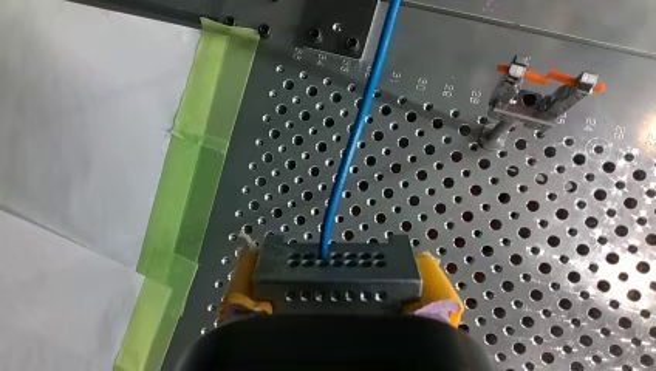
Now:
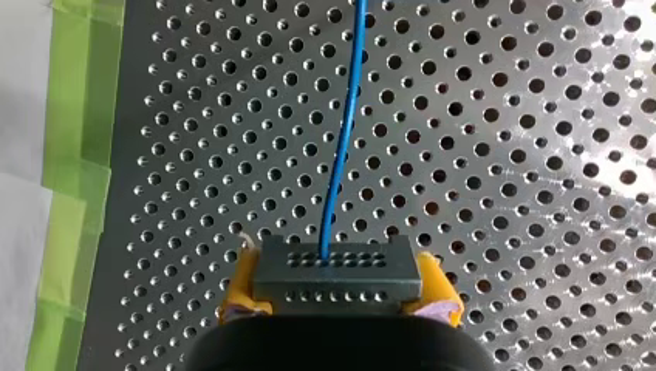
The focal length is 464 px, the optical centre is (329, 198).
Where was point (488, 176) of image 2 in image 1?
[510, 308]
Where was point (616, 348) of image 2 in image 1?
out of view
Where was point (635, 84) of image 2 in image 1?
[631, 248]
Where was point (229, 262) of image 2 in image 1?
hidden
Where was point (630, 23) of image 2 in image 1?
[628, 202]
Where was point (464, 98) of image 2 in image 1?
[494, 243]
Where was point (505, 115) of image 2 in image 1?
[526, 260]
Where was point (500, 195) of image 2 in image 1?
[519, 325]
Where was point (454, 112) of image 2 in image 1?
[484, 251]
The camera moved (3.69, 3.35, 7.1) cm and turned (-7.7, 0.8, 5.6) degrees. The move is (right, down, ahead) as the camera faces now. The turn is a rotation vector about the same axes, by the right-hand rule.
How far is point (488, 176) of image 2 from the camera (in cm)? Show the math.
Same point in image 1: (510, 308)
Lens distortion: small
With the camera's turn undone = (510, 308) rotated by (7.7, -0.8, -5.6) degrees = (506, 226)
Disparity in y = 226 - 176 = 50 px
Pixels from centre = 226 - 198 = 28 px
Depth = (focal length · move down - pixels from centre · move ahead) / disparity = (464 · 3.35 - 28 · 7.1) / 50 = (1554.4 - 198.8) / 50 = 1355.6 / 50 = 27.1 cm
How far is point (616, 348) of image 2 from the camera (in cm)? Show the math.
Same point in image 1: out of view, so can't triangulate
Depth ≈ 27.8 cm
